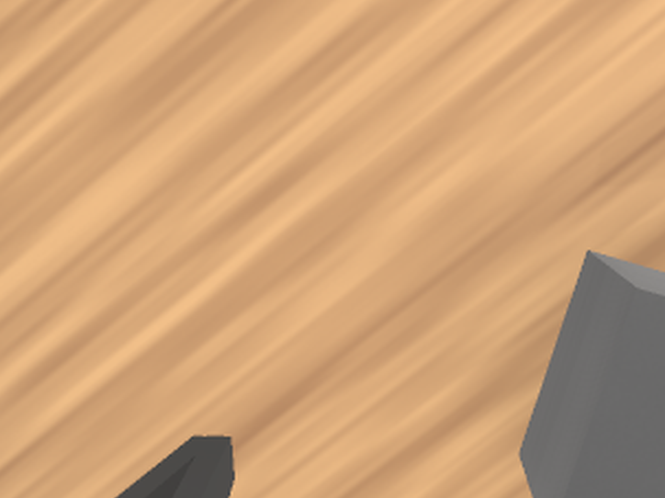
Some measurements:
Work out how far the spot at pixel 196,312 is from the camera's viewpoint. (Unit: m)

The range from the camera to the spot at pixel 196,312 is 0.156 m.

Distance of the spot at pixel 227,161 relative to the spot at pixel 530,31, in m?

The distance separating the spot at pixel 530,31 and the spot at pixel 227,161 is roughly 0.059 m.

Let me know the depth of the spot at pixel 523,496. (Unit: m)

The range from the camera to the spot at pixel 523,496 is 0.156 m.

